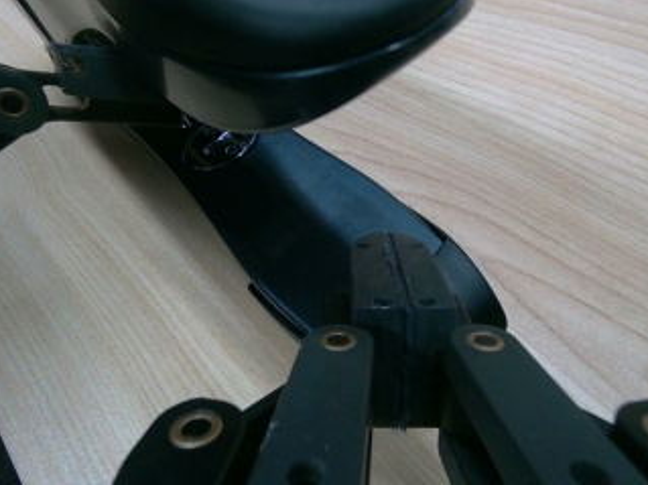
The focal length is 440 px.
* **the flat black base plate seen at [326, 232] camera range:** 0.13 m.
* **lens-to-pixel [277, 319] distance:** 0.13 m.
* **farther from viewpoint pixel [137, 234] vs pixel [364, 315]:** Pixel [137, 234].
* **pixel [618, 331] observed depth:** 0.11 m.
